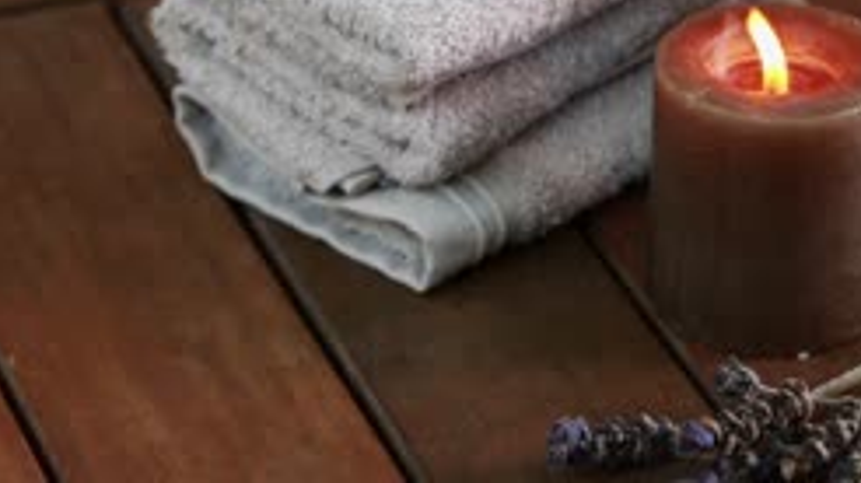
Q: Estimate the camera's range to the candle rim at x=796, y=99.
A: 1.33 m
B: 4.50 m
C: 2.45 m
A: A
Q: Compute the depth of the dried lavender sprig at x=628, y=442 in camera coordinates.
A: 4.97 m
B: 2.04 m
C: 3.18 m
D: 1.30 m
A: D
